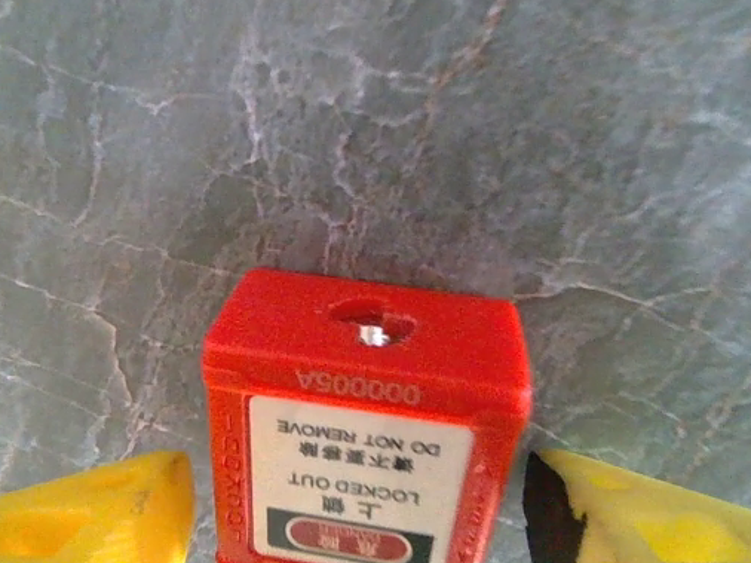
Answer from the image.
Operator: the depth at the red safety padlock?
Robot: 0.067 m
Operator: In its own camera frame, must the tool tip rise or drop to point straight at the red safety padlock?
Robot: up
